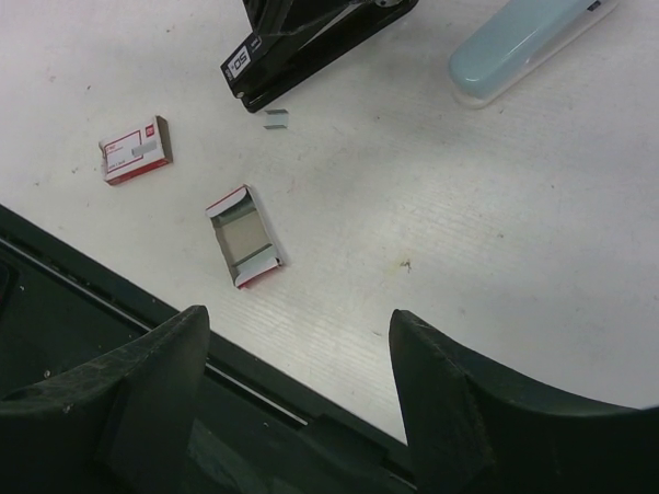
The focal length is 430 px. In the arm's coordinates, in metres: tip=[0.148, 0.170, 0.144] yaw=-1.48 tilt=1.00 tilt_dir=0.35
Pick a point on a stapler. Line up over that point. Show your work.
Stapler: at (523, 35)
Spot straight below the gripper: (384, 307)
Offset right in the picture ≈ 0.086 m
Offset up in the picture ≈ 0.149 m
Picture right, in the arm's axes = (cos(yaw), sin(yaw)) = (cos(-1.48), sin(-1.48)) = (0.091, -0.996)
Picture up, in the arm's axes = (-sin(yaw), cos(yaw)) = (0.996, 0.091)
Move = offset right · picture right + offset up · picture up = 0.086 · (0.091, -0.996) + 0.149 · (0.996, 0.091) = (0.156, -0.072) m
Target = tip + move = (0.148, 0.170) + (0.156, -0.072) = (0.304, 0.098) m
Distance to move = √(0.156² + (-0.072)²) = 0.172 m
Lined up already (within 0.02 m)? 0.172 ≥ 0.02, so no
